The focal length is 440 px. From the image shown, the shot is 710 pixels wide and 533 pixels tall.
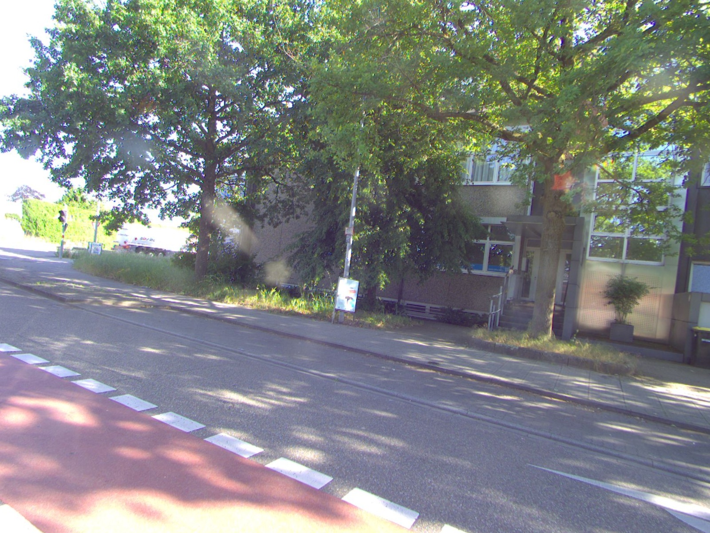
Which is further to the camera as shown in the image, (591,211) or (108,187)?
(108,187)

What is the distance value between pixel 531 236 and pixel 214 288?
12772 millimetres

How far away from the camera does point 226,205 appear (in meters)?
21.7

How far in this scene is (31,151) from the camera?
42.9 ft

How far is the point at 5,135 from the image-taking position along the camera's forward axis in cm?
1290

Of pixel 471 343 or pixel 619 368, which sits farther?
pixel 471 343

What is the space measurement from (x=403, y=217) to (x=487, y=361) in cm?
643

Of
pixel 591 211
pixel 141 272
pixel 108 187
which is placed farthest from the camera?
pixel 108 187

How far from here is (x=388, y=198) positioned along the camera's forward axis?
46.6ft

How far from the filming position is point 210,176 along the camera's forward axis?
1632 cm

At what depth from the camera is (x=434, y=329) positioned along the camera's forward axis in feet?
47.0

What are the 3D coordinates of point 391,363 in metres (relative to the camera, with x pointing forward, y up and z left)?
(8.33, -1.78, -0.68)

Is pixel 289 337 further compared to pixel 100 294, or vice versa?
pixel 100 294

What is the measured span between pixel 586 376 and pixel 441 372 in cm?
310

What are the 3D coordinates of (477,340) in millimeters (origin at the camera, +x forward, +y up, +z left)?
(10636, -1692, -2912)

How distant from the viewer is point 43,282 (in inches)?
522

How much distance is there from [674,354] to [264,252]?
18.9m

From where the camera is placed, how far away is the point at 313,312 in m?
13.1

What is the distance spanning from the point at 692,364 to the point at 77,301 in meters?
16.8

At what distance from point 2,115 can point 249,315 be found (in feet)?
32.0

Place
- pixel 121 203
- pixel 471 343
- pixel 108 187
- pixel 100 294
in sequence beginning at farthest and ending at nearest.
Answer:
pixel 108 187 > pixel 121 203 > pixel 100 294 > pixel 471 343

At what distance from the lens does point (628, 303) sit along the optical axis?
654 inches

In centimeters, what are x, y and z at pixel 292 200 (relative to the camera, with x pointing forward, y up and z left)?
(2413, 349, 348)
